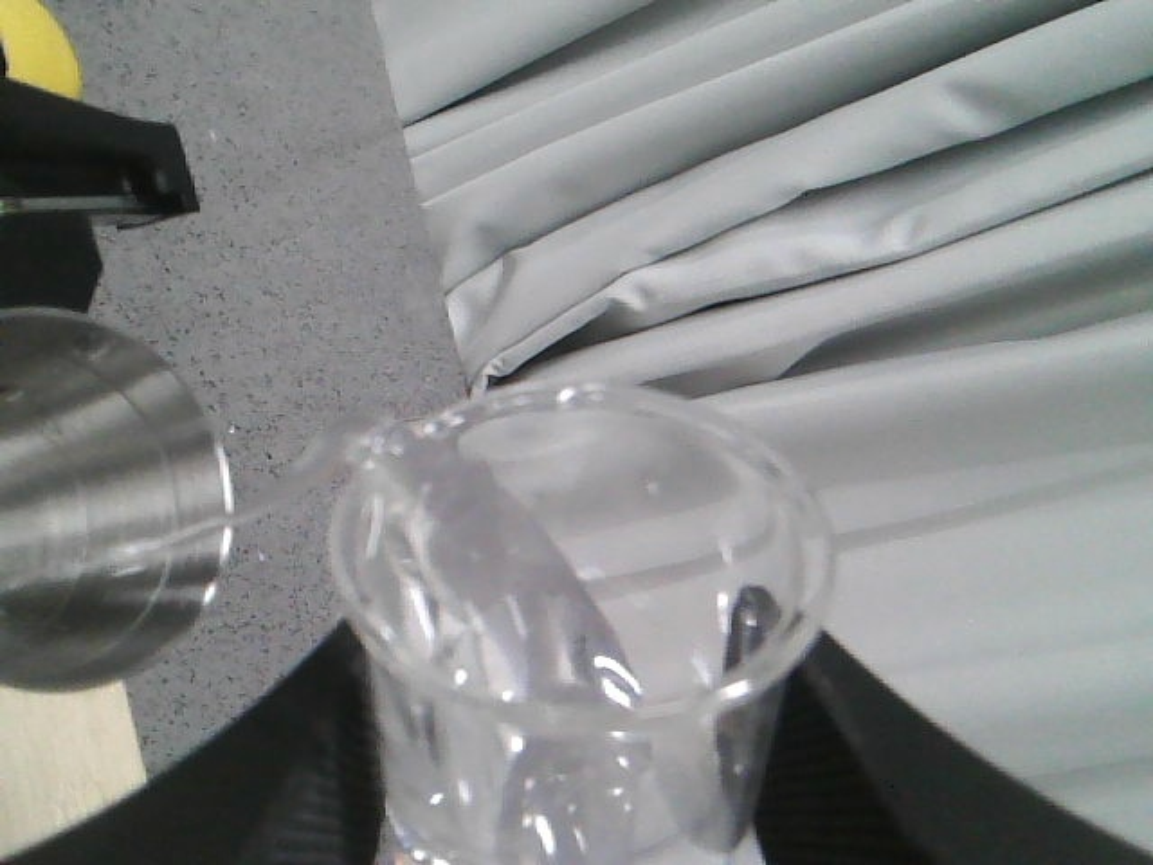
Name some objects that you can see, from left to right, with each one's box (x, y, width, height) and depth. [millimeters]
- yellow object: [0, 0, 83, 99]; 254 mm
- light wooden board: [0, 683, 144, 173]; 280 mm
- gray curtain: [375, 0, 778, 849]; 501 mm

